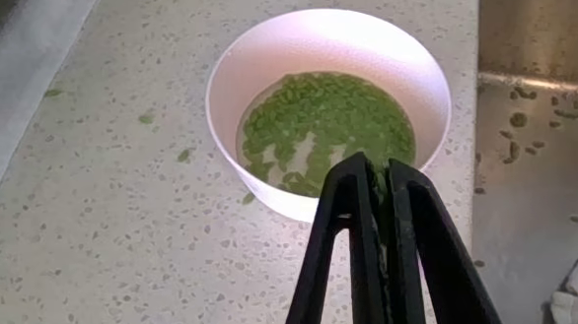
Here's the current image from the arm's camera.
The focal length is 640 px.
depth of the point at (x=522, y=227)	57.1 centimetres.
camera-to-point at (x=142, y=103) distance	37.6 centimetres.
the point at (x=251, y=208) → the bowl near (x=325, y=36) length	9.9 centimetres.
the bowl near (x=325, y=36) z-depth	34.1 centimetres.
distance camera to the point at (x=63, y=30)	40.7 centimetres.
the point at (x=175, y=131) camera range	36.5 centimetres.
